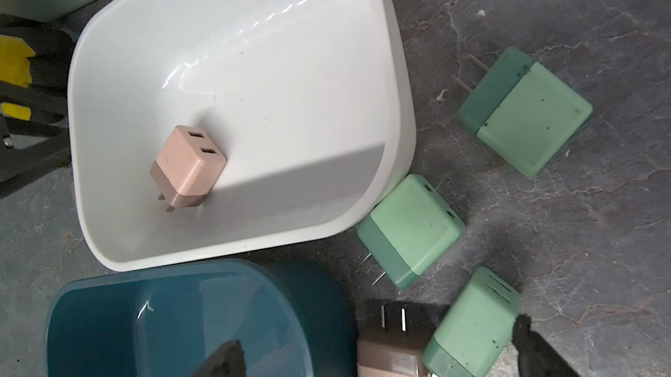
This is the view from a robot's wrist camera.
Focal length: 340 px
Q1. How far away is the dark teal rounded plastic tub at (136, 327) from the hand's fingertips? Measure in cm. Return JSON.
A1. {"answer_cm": 31.5}

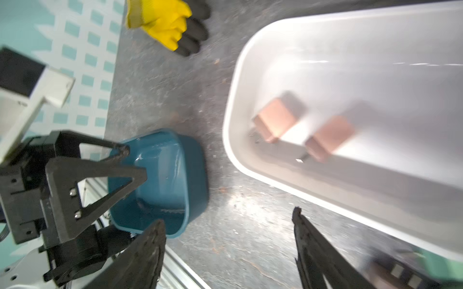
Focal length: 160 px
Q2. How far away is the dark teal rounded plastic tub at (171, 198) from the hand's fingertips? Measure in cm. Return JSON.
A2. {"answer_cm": 29.2}

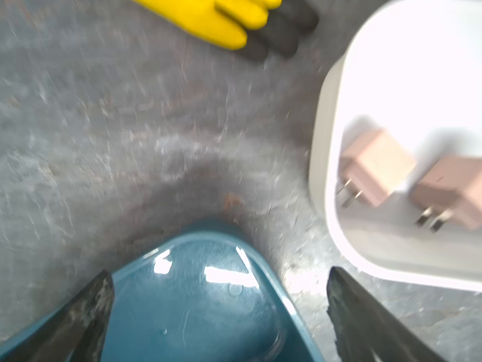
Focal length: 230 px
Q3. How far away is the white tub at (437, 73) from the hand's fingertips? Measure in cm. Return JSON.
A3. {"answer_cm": 24.7}

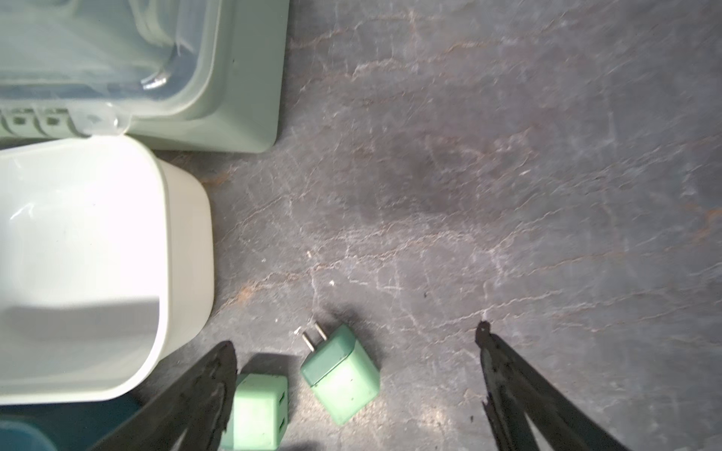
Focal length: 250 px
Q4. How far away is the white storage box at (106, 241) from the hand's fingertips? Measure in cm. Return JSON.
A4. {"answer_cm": 27.8}

